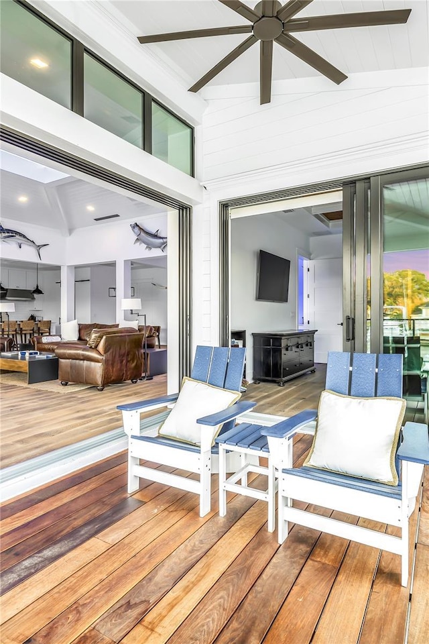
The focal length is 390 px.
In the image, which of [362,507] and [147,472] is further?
[147,472]

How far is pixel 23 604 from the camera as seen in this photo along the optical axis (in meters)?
1.56

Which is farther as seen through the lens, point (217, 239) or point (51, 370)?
point (51, 370)

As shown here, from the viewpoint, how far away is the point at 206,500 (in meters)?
2.27

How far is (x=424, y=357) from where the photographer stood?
307 cm

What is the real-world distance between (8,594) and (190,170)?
3849 millimetres

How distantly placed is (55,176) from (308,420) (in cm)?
787

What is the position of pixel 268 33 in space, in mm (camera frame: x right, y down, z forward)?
(328, -1756, 2352)

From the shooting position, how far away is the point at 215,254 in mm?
4199

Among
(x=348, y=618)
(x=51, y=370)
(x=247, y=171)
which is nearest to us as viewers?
(x=348, y=618)

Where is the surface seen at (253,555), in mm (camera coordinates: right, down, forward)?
(187, 1135, 1877)

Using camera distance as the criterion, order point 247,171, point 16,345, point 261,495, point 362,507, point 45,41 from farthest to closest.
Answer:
point 16,345, point 247,171, point 45,41, point 261,495, point 362,507

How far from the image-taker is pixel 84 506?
2354mm

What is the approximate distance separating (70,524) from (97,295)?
11.8 metres

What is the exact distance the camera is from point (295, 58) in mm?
3273

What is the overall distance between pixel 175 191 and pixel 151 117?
0.69 metres

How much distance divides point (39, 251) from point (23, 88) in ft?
25.5

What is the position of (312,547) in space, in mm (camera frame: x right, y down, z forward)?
(493, 1138, 1955)

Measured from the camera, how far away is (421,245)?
9.98 feet

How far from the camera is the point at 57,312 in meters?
13.9

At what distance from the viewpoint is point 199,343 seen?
13.9ft

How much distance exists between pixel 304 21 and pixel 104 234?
25.9 feet
